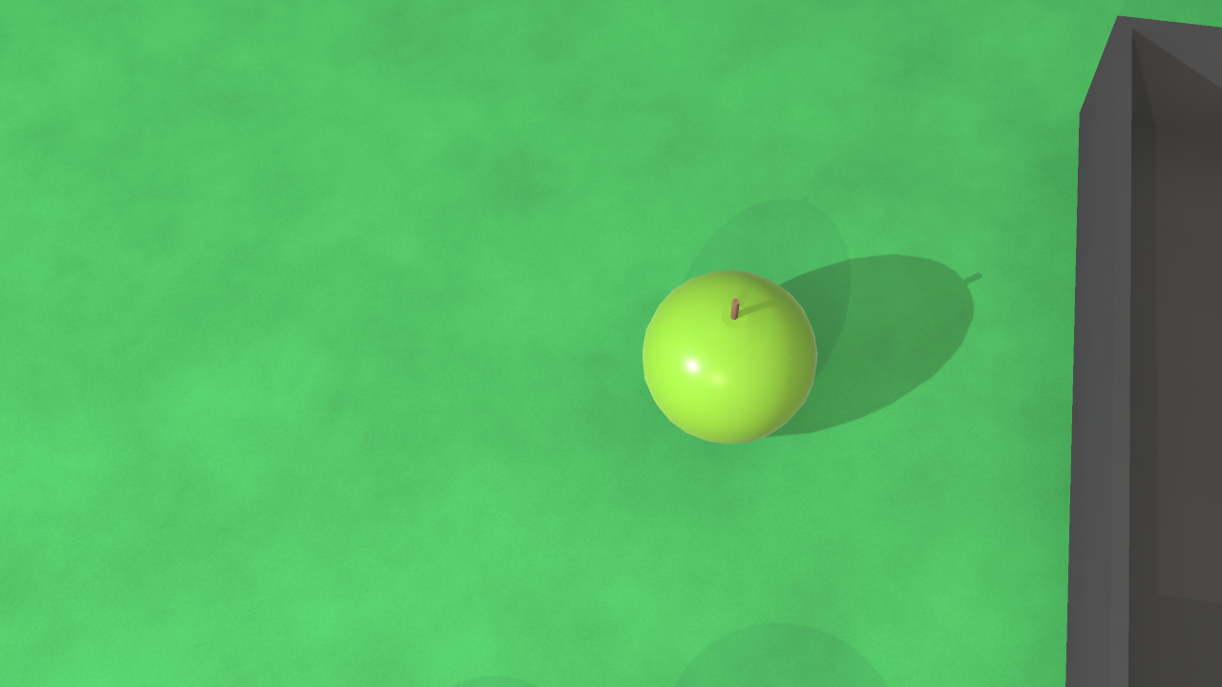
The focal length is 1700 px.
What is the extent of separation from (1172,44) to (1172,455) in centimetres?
15.7

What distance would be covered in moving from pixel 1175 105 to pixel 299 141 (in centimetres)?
35.1

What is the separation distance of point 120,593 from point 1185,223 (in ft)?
1.39

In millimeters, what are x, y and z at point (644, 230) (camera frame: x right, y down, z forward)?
(13, -45, 668)

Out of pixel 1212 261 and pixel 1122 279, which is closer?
pixel 1122 279

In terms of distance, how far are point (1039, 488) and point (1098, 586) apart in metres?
0.07

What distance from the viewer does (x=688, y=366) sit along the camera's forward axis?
0.58 metres

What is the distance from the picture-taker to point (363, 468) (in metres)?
0.62

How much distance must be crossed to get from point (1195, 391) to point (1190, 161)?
10.5 centimetres

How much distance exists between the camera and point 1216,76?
655mm

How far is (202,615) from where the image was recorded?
1.941 ft

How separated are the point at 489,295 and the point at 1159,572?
0.870 ft

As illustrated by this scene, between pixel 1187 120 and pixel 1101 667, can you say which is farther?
pixel 1187 120

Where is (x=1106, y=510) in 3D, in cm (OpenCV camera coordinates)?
(16.1, 5.4, 55.0)

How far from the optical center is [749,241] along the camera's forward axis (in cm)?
66.5

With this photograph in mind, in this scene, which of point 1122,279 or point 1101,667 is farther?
point 1122,279

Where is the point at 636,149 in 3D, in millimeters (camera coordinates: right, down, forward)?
(10, -79, 687)

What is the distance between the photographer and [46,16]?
722mm

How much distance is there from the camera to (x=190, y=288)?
25.84 inches

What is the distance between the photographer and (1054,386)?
63.4 cm

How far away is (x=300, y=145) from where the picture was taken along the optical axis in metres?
0.69

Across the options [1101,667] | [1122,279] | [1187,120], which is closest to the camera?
[1101,667]

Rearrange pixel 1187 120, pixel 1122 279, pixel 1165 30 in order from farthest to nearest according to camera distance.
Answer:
pixel 1187 120 > pixel 1165 30 > pixel 1122 279
